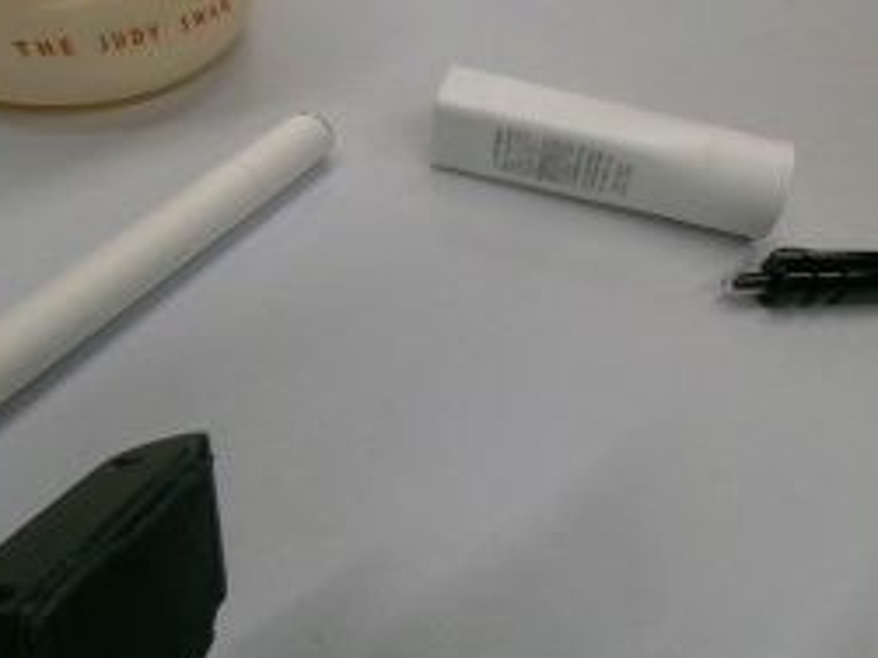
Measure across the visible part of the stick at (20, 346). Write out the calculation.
True span ≈ 1.3 cm
Opposite edges: (0, 317), (40, 374)
Apparent span = √((40 - 0)² + (374 - 317)²) = 70 px
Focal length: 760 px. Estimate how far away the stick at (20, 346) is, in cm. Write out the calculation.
Distance from the camera = focal length × true span / apparent span = 760 × 1.3 / 70 = 14.1 cm
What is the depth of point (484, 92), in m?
0.19
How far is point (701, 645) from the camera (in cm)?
13.4
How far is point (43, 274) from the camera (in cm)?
16.2
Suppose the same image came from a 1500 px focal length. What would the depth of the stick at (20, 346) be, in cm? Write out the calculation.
Distance from the camera = focal length × true span / apparent span = 1500 × 1.3 / 70 = 27.9 cm
